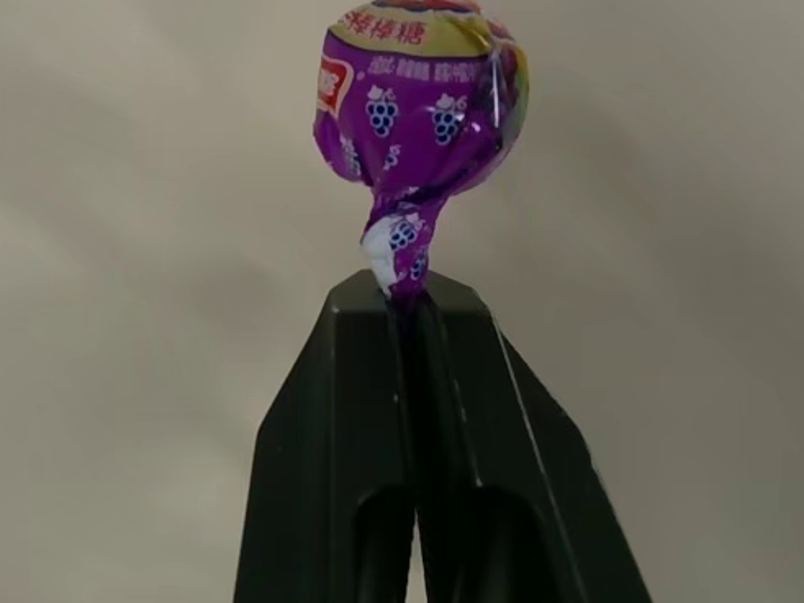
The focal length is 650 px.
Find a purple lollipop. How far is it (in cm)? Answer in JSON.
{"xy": [418, 99], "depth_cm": 8.2}
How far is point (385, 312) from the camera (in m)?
0.079
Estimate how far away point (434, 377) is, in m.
0.070
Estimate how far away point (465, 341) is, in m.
0.073
